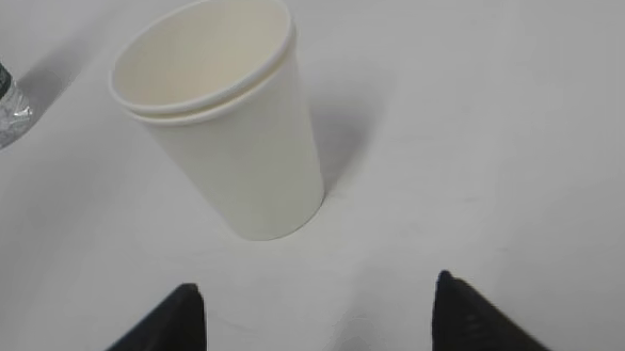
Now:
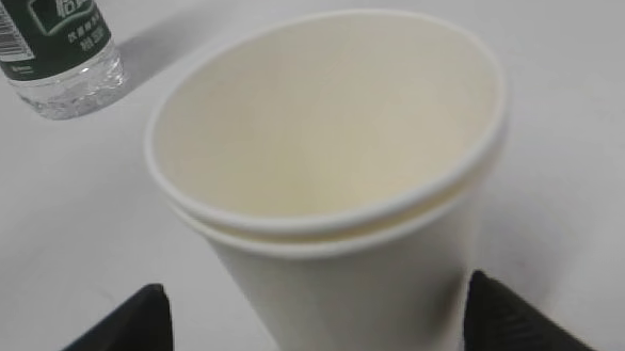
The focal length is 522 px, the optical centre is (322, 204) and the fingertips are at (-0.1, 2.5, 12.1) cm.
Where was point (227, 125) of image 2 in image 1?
[153, 73]
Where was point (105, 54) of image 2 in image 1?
[11, 92]
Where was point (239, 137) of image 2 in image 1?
[162, 78]
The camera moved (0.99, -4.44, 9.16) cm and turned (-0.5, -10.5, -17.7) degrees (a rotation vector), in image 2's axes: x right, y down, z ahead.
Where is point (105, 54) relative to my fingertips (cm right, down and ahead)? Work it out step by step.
In image 1: (11, 92)
Lens distortion: small
Corrected for the turn = (11, 92) rotated by (0.5, 10.5, 17.7) degrees = (171, 28)
Parallax in x = 171 - 105 = 66 px
Pixels from centre = 171 - 322 = -151 px
Depth = (focal length * move right - pixels from centre * move ahead) / parallax = (522 * 0.99 - (-151) * 9.16) / 66 = (516.78 - (-1383.16)) / 66 = 1899.94 / 66 = 28.8 cm
Right of the camera = (x - centre x) * depth / focal length = (105 - 322) * 28.8 / 522 = -12.0 cm
Down from the camera = (y - centre y) * depth / focal length = (54 - 204) * 28.8 / 522 = -8.3 cm
From the fingertips = (right, down, depth) - fingertips = (-12.0, -8.3, 28.8) - (-0.1, 2.5, 12.1) = (-11.9, -10.8, 16.7) cm
If I closed now, would that point be between the fingertips? no
